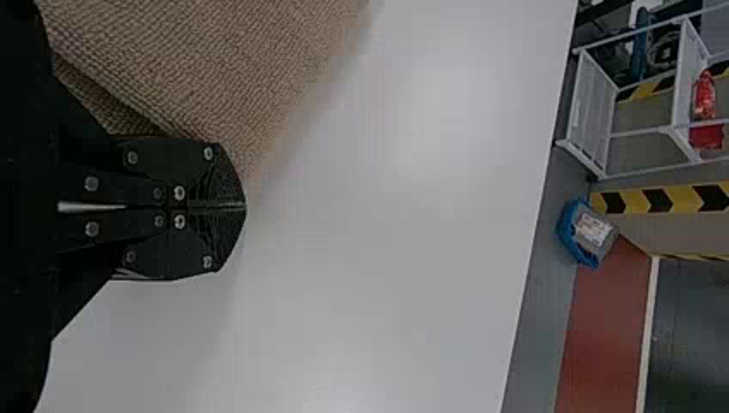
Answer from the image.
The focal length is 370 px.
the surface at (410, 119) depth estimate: 0.279 m
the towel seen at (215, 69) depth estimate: 0.180 m
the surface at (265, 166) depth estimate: 0.216 m
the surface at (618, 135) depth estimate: 1.583 m
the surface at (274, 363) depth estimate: 0.213 m
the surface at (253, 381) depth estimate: 0.206 m
